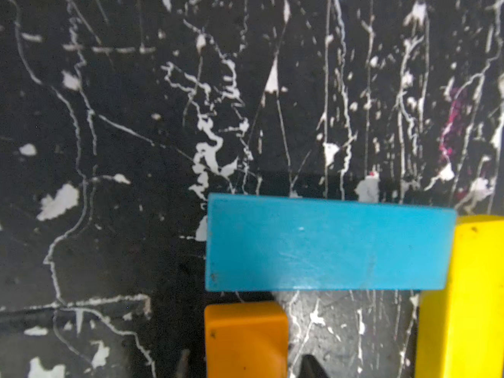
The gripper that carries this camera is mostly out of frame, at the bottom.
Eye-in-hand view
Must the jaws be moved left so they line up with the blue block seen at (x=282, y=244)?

No.

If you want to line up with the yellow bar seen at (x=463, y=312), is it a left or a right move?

Relative to the gripper, the yellow bar seen at (x=463, y=312) is on the right.

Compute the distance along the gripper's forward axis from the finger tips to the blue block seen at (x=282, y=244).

The fingertips would draw level with the blue block seen at (x=282, y=244) after a forward move of 8 millimetres.

